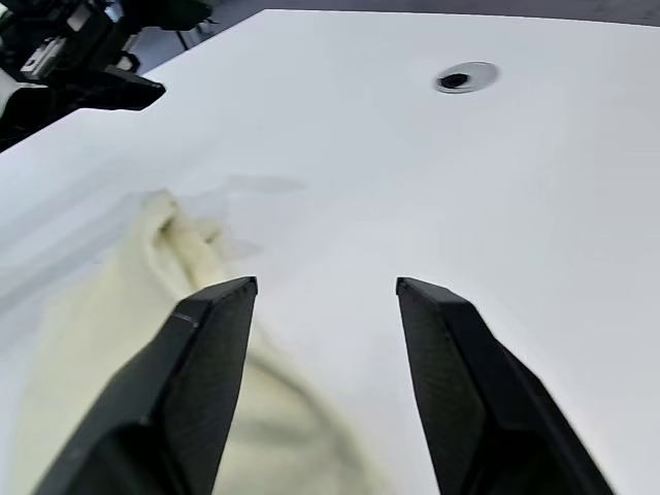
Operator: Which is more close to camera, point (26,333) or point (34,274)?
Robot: point (26,333)
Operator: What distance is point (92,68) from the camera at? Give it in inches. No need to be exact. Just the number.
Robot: 8
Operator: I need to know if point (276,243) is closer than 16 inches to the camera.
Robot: Yes
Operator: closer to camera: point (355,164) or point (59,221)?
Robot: point (355,164)
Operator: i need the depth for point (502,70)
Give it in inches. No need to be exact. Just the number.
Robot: 12
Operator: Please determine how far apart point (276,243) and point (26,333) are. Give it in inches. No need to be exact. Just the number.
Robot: 8
